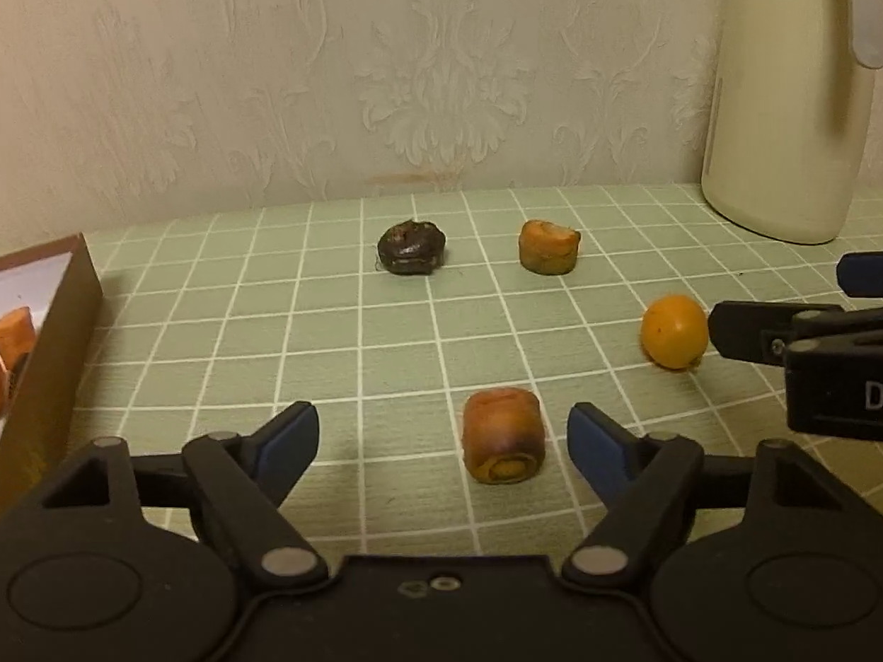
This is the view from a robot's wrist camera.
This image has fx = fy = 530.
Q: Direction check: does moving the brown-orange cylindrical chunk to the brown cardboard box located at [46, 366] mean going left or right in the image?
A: Left.
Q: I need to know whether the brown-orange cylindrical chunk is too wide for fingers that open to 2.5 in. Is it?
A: No.
